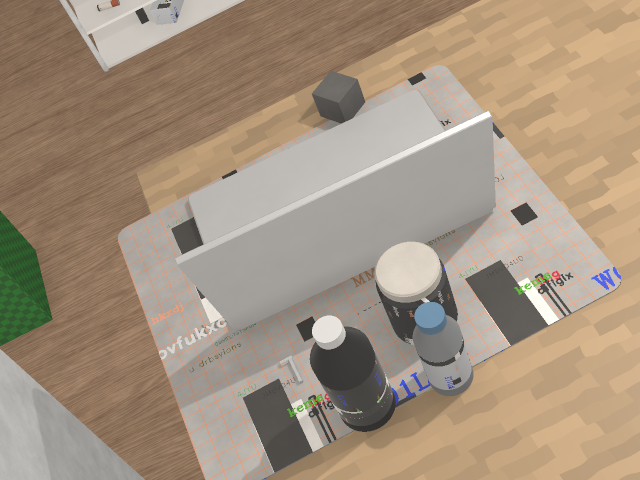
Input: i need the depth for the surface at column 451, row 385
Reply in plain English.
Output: In camera coordinates, the surface at column 451, row 385 has a depth of 982 mm.
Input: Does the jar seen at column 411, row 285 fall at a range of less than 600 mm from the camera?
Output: No
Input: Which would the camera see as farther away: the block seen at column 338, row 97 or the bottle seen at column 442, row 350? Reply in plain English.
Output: Between the bottle seen at column 442, row 350 and the block seen at column 338, row 97, the one that lies farther from the camera is the block.
